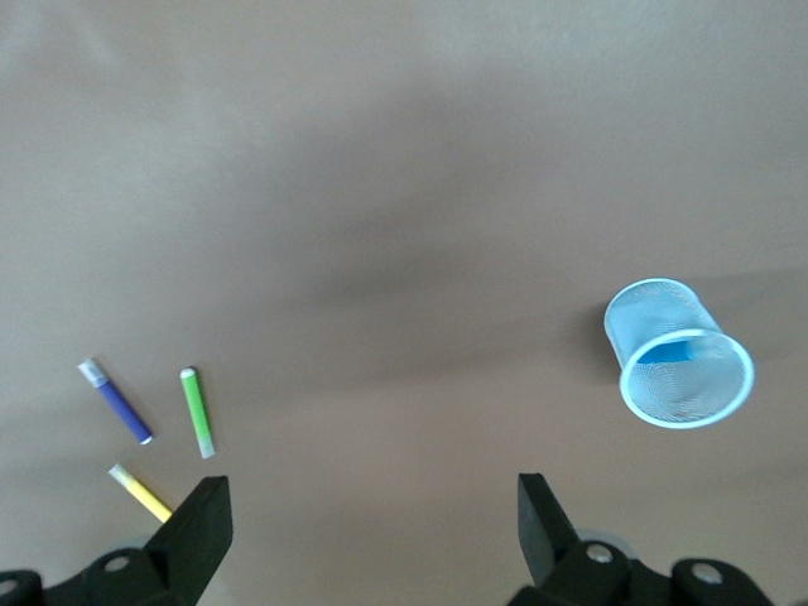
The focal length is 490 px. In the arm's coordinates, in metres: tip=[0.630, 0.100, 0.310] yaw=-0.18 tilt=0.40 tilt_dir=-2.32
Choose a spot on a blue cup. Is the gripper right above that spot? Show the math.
Blue cup: at (688, 375)
Spot straight below the gripper: (467, 221)
Error right in the image ≈ 0.199 m
Error up in the image ≈ -0.114 m
Image right, in the arm's axes = (cos(yaw), sin(yaw)) = (cos(-0.18), sin(-0.18)) = (0.984, -0.179)
Image up, in the arm's axes = (-sin(yaw), cos(yaw)) = (0.179, 0.984)
Move = error right × image right + error up × image up = 0.199 × (0.984, -0.179) + (-0.114) × (0.179, 0.984) = (0.175, -0.148) m
New position = tip + move = (0.630, 0.100) + (0.175, -0.148) = (0.805, -0.048) m
Length of the move = √(0.175² + (-0.148)²) = 0.229 m
Lined up (within 0.02 m)? 0.229 ≥ 0.02, so no
